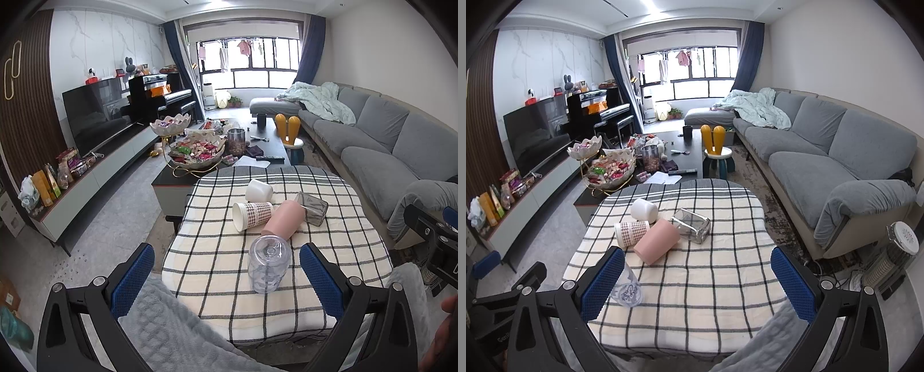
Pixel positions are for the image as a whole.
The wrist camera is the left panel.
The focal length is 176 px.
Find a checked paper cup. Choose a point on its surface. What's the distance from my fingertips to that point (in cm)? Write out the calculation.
Where the fingertips would meet: at (226, 240), depth: about 13.1 cm
Checked paper cup: at (251, 215), depth: about 41.4 cm
Forward = object depth - fingertip depth = 41.4 - 13.1 = 28.3 cm
Right of the fingertips: about 6.0 cm
Down from the fingertips: about 1.5 cm
Distance = sqrt(forward^2 + right^2 + down^2) = sqrt(28.3^2 + 6.0^2 + 1.5^2) = 29.0 cm
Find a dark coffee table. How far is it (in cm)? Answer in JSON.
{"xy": [176, 181], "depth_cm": 83.1}
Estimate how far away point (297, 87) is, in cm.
245.4
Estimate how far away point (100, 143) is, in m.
1.516
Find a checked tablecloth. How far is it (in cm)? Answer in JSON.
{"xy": [223, 257], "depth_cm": 38.8}
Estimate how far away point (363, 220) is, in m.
0.417
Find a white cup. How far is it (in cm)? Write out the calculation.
Position in the image: (259, 190)
Edges: (246, 189), (273, 193)
Apparent span = sqrt((273 - 246)^2 + (193 - 189)^2) = 27 px
True span: about 7.9 cm
Distance from the camera = focal length * true span / apparent span = 176 * 7.9 / 27 = 51.5 cm
